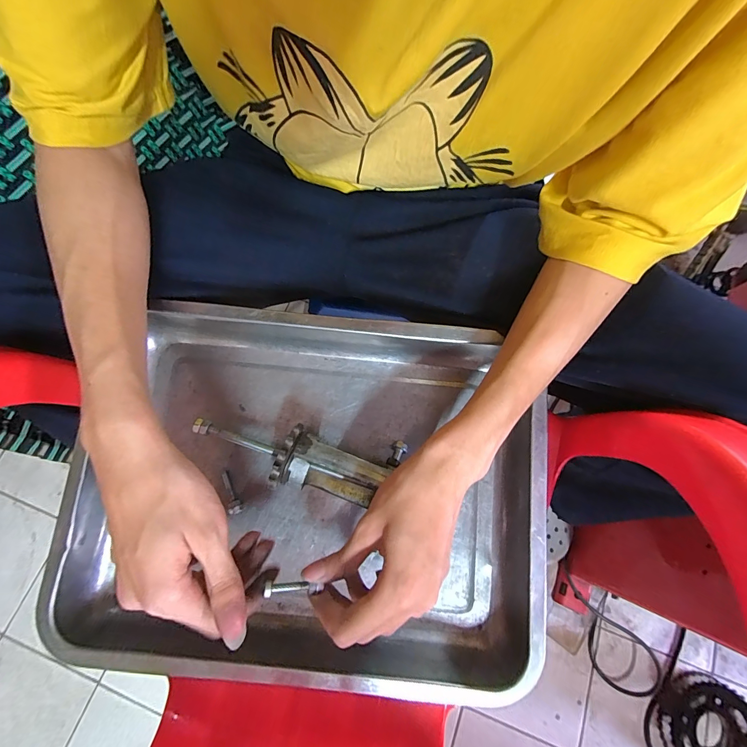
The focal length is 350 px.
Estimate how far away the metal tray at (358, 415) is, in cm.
30.8
